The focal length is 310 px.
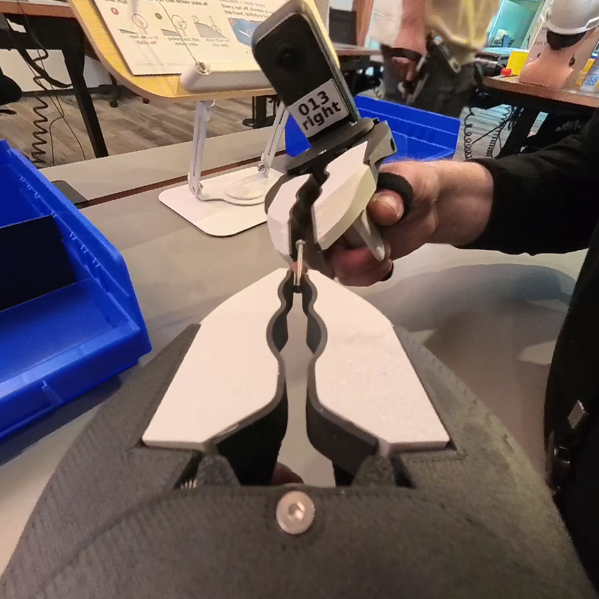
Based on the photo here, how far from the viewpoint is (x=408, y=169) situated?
0.22m

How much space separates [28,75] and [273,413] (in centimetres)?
497.5

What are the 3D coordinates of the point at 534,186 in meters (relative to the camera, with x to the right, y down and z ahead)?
(0.220, -0.107, 0.289)

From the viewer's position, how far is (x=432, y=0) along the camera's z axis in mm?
872

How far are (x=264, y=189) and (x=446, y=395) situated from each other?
0.49 m

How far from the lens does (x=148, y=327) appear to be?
286mm

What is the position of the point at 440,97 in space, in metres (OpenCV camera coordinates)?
(0.488, -0.703, 1.066)

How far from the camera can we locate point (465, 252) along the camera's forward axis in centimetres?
43.6

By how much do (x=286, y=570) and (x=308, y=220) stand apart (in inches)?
6.61

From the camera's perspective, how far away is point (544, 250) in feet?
1.09

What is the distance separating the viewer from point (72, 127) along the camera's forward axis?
9.146ft

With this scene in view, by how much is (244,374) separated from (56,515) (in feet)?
0.14

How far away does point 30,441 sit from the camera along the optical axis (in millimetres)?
206

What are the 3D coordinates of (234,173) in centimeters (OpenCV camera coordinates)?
(-11.8, -23.0, 55.5)

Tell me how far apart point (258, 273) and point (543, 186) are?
11.60 inches

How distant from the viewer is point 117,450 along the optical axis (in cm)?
6.1

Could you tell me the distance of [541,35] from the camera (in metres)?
1.37

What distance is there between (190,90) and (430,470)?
0.38m
